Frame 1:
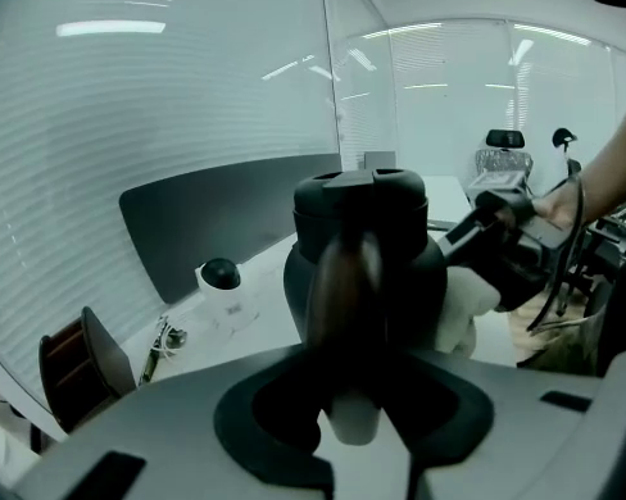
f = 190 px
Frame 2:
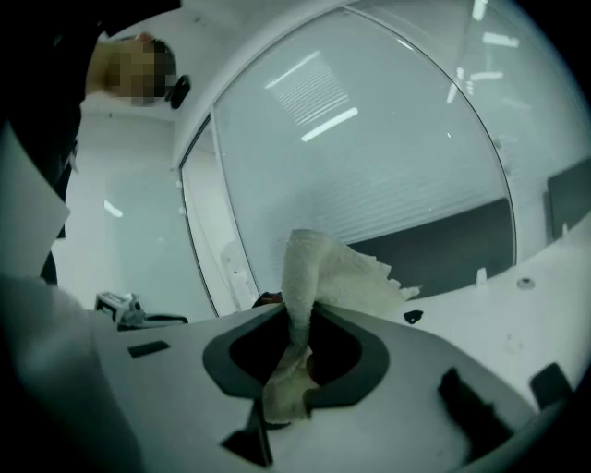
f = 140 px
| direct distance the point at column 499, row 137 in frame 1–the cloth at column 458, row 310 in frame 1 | 231 cm |
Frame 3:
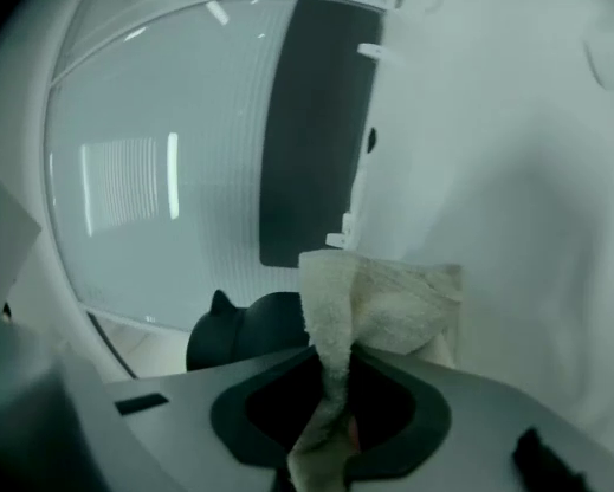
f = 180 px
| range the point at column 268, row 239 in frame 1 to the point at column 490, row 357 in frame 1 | 57 cm |
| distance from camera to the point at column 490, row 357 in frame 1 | 16 cm |
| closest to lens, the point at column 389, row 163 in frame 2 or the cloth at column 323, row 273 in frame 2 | the cloth at column 323, row 273 in frame 2 |
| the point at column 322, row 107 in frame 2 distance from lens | 45 cm |
